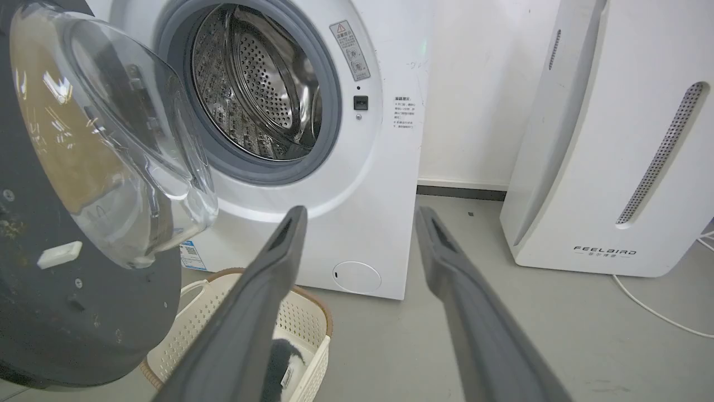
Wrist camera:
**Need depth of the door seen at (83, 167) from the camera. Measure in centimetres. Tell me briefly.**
The distance between the lens and the door seen at (83, 167) is 19.3 centimetres.

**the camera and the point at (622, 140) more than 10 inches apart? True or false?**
True.

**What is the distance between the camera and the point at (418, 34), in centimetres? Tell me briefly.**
The z-distance from the camera to the point at (418, 34) is 34.4 centimetres.

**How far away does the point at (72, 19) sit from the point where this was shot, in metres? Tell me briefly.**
From where the picture was taken, the point at (72, 19) is about 0.213 metres away.

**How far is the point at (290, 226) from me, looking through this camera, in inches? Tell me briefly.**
The distance between the lens and the point at (290, 226) is 3.9 inches.

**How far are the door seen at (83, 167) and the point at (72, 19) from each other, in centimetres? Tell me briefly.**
Between the door seen at (83, 167) and the point at (72, 19), the distance is 13.3 centimetres.

